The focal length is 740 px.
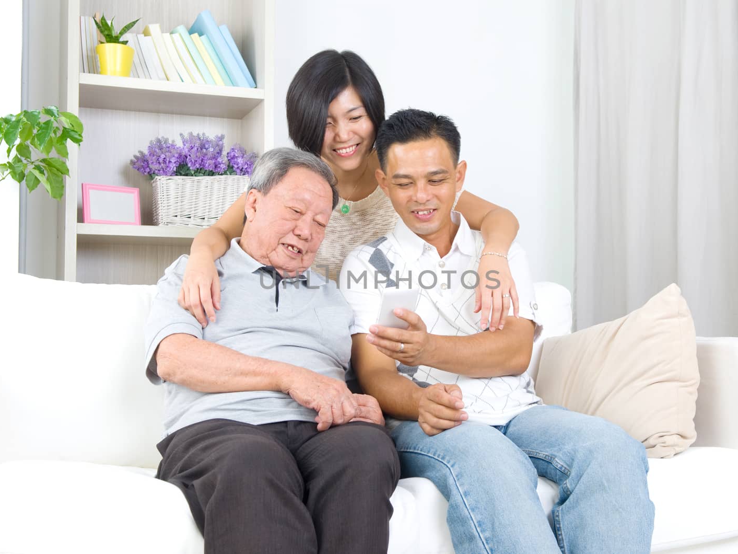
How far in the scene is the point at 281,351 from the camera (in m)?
1.48

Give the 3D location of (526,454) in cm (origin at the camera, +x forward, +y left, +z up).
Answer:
(141, -30, -34)

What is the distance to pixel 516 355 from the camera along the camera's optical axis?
5.07 feet

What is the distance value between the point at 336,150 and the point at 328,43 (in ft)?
4.50

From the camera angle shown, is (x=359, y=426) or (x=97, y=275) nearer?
(x=359, y=426)

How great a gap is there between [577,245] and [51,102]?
7.39ft

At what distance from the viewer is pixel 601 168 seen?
10.3 ft

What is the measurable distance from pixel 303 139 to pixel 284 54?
1271 mm

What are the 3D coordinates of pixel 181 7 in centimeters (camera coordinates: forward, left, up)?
(295, 74, 107)

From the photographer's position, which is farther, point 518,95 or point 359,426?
point 518,95

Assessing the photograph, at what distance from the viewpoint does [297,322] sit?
5.01 feet

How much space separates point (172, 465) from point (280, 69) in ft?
6.82

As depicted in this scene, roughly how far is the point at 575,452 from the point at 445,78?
89.4 inches

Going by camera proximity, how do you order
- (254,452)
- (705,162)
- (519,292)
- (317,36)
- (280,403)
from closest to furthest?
(254,452) → (280,403) → (519,292) → (705,162) → (317,36)

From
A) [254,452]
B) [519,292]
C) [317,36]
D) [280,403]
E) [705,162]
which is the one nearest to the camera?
[254,452]

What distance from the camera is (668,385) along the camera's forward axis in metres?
1.59

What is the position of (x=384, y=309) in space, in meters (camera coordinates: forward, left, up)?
(1.33, -0.03, -0.06)

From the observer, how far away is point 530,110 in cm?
339

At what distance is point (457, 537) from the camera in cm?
123

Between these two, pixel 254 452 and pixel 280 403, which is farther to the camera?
pixel 280 403

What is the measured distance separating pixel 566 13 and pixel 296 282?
8.07 ft

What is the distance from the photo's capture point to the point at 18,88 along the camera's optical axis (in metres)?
2.47

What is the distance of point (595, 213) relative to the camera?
3.17m
